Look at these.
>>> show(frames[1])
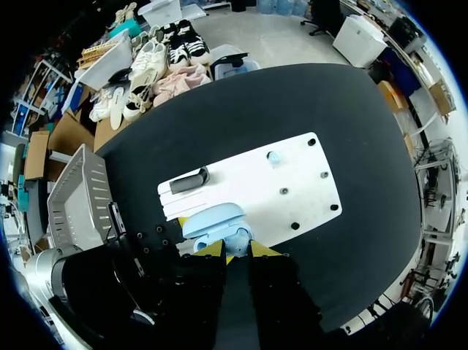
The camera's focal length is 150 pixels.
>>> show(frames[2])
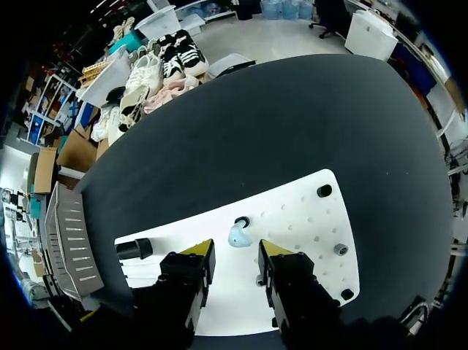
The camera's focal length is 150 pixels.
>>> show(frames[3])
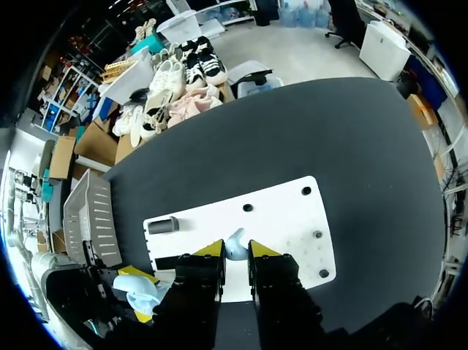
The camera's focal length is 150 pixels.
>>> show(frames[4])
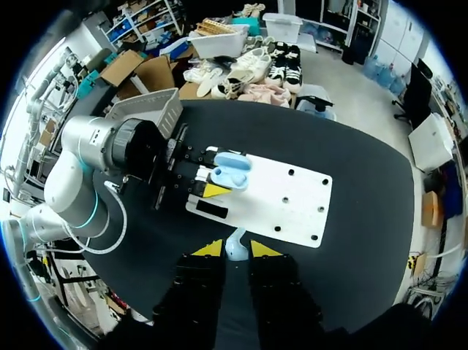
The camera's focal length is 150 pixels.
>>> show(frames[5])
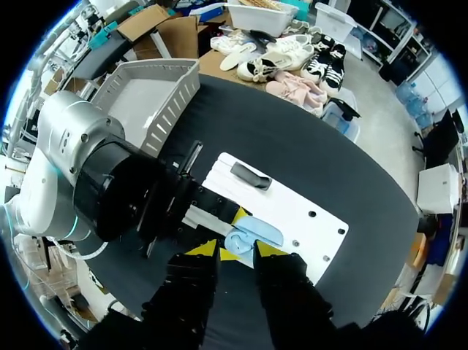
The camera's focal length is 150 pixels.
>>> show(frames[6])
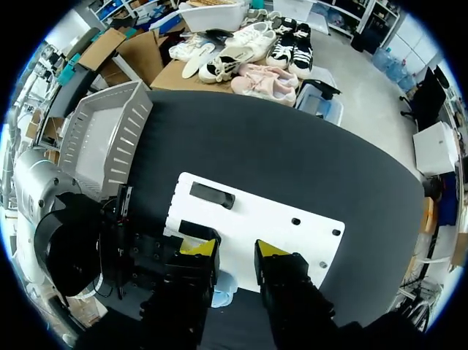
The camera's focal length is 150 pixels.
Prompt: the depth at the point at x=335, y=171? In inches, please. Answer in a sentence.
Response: The point at x=335, y=171 sits 9.2 in from the camera.

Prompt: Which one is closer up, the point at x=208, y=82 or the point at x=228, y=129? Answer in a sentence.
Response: Of the point at x=208, y=82 and the point at x=228, y=129, the one in front from the camera's view is the point at x=228, y=129.

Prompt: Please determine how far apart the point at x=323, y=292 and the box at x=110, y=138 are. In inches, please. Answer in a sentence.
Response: A string stretched from the point at x=323, y=292 to the box at x=110, y=138 would measure 18.9 in.

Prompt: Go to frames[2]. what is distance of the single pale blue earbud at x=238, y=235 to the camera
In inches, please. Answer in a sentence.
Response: From the lens, the single pale blue earbud at x=238, y=235 is about 4.2 in away.

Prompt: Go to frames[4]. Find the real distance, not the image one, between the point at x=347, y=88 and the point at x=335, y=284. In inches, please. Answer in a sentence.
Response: The estimated distance from the point at x=335, y=284 to the point at x=347, y=88 is 84.2 in.

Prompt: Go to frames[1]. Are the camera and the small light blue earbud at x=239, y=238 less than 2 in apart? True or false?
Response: False.

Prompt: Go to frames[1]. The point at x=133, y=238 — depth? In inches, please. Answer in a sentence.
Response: The estimated depth of the point at x=133, y=238 from the camera is 4.1 in.

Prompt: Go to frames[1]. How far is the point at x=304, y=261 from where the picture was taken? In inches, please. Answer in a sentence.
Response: The depth of the point at x=304, y=261 is 9.3 in.

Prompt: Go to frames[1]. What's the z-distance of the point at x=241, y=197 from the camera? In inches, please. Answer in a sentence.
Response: Relative to the camera, the point at x=241, y=197 sits at a depth of 9.4 in.

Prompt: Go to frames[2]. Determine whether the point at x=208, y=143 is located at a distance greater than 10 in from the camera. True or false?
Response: False.

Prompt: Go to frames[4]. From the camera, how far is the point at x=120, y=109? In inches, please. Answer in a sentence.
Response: Measured from the camera, the point at x=120, y=109 is 17.3 in away.

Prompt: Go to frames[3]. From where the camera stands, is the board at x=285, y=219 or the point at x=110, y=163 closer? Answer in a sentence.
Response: Between the point at x=110, y=163 and the board at x=285, y=219, the nearer to the camera turns out to be the board at x=285, y=219.

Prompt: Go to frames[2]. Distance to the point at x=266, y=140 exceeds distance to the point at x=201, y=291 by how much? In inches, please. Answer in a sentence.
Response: With the point at x=201, y=291 set to zero depth, the point at x=266, y=140 sits at 3.5 in.

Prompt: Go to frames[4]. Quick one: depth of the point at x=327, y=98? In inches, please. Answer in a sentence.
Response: Seen from the camera, the point at x=327, y=98 lies at a depth of 48.1 in.

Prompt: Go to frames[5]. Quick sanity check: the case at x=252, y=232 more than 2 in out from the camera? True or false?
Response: True.

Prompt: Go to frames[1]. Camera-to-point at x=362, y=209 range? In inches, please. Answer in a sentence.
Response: The depth of the point at x=362, y=209 is 9.4 in.

